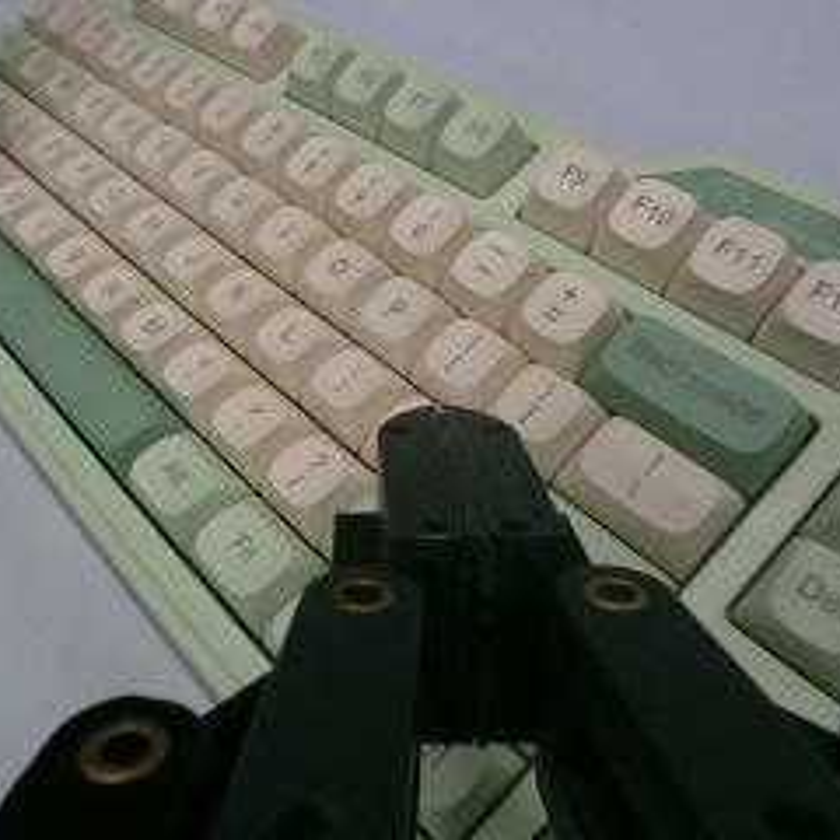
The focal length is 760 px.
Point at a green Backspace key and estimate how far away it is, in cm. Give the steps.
Pixel: (698, 404)
Edge pixels: (605, 341), (790, 461)
Size in the image = sqrt((790 - 605)^2 + (461 - 341)^2) = 221 px
True size ≈ 3.7 cm
Distance = focal length * true size / size in the image = 760 * 3.7 / 221 = 12.7 cm
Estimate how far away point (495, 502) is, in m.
0.079
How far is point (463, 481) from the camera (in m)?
0.084
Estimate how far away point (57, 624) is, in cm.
17.0
